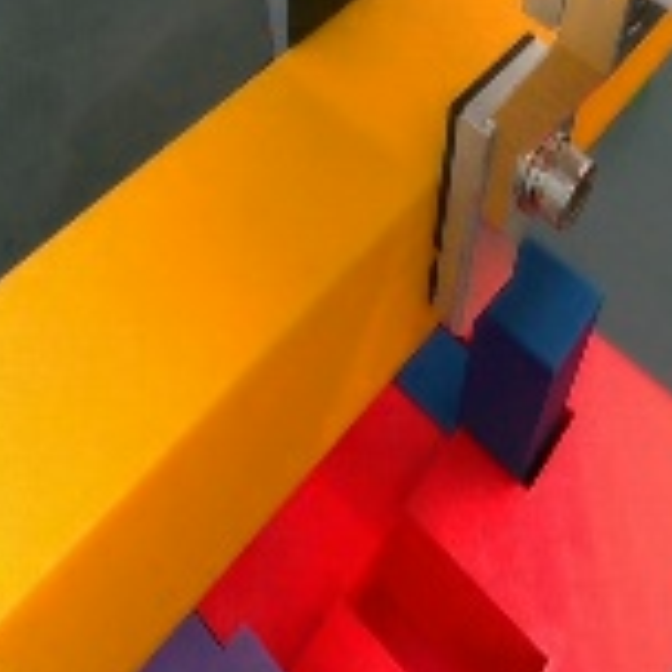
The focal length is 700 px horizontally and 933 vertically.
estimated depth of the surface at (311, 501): 26.2 cm
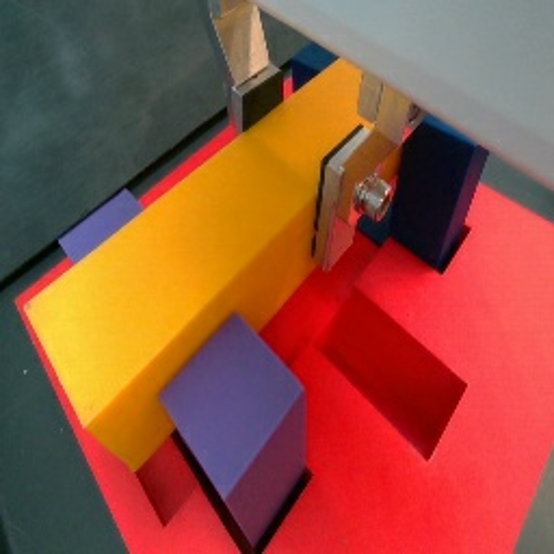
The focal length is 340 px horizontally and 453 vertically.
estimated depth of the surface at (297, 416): 9.9 cm
